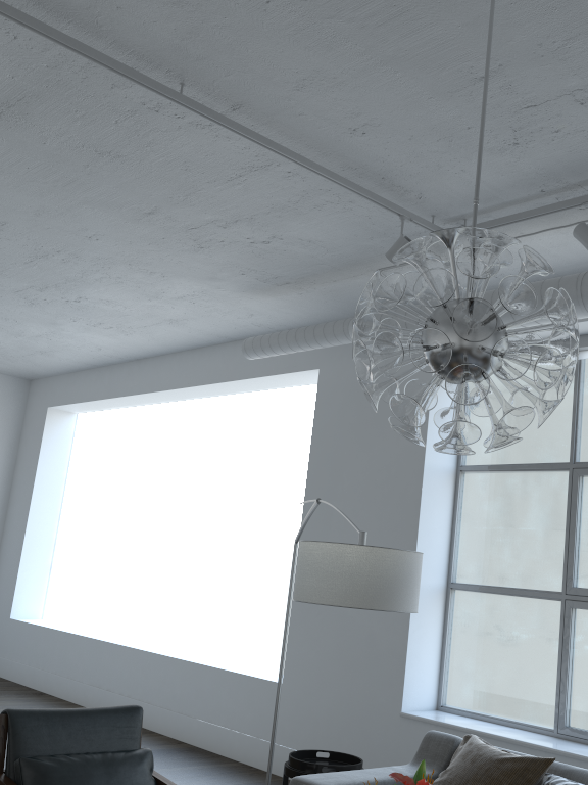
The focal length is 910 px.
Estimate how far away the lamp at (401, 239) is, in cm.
450.4
